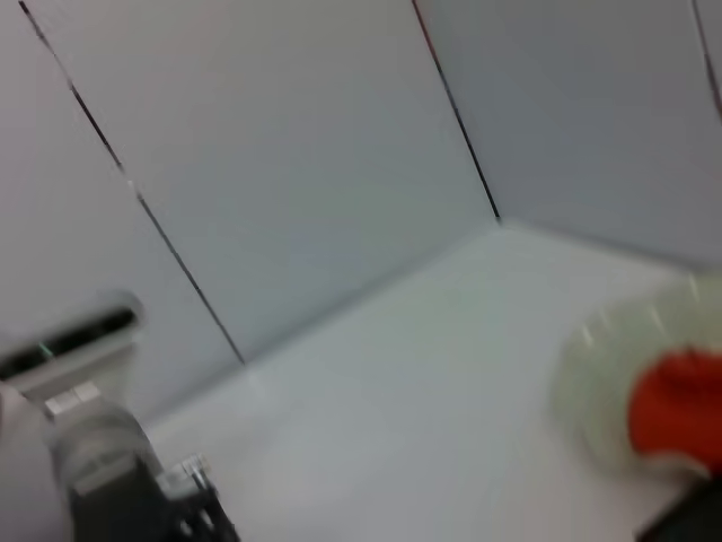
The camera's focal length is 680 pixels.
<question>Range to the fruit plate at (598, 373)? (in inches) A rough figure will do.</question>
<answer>22 inches</answer>
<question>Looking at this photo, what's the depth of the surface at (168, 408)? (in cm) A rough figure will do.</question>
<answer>88 centimeters</answer>
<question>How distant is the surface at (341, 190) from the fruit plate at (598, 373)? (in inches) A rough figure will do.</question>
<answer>17 inches</answer>
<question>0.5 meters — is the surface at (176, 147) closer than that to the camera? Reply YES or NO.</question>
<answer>NO</answer>
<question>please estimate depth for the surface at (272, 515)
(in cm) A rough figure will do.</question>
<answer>62 centimeters</answer>
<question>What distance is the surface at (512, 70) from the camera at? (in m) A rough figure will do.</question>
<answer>0.75 meters</answer>
